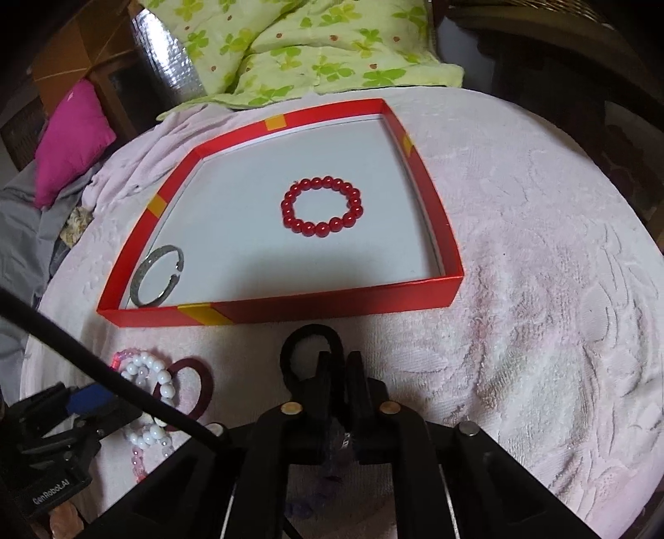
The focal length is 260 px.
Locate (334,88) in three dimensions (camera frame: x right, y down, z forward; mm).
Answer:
(-5, -424, 405)

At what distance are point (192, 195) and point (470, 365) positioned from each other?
0.304 metres

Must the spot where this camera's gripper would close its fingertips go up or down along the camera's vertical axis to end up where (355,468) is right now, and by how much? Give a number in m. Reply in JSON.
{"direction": "down", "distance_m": 0.044}

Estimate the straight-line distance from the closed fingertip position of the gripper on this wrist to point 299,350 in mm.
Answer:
22

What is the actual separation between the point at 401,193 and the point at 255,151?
194mm

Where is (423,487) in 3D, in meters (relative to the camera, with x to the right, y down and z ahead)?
(0.021, 0.047, 0.045)

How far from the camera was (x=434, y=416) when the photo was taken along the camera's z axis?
10.3cm

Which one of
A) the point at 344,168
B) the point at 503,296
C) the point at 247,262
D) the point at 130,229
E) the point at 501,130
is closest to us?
the point at 503,296

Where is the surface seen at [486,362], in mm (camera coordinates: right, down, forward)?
(76, 36, 110)

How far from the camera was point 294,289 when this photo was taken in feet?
0.492

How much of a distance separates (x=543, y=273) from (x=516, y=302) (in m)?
0.039

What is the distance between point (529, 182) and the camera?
0.179m

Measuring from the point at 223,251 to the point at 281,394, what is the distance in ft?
0.383

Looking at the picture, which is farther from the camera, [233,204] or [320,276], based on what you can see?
[233,204]

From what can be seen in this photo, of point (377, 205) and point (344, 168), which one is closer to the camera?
point (377, 205)

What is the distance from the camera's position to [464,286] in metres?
0.138

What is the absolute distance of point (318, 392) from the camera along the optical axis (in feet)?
0.288

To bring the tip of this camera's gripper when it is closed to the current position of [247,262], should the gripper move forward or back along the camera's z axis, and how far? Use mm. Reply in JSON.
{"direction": "forward", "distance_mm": 39}

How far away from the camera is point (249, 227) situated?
18.6 centimetres

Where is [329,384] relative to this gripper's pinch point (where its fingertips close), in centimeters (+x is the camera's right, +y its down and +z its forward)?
(-0.4, -0.1, -3.6)

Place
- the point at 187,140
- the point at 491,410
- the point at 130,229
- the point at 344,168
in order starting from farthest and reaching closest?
the point at 187,140
the point at 130,229
the point at 344,168
the point at 491,410

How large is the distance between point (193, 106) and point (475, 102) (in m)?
0.584

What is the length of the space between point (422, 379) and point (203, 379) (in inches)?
4.74

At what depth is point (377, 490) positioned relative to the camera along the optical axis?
3.48 inches

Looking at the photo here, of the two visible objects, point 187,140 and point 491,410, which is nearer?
point 491,410

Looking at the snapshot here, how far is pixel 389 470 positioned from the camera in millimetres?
93

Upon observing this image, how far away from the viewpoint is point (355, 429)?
72mm
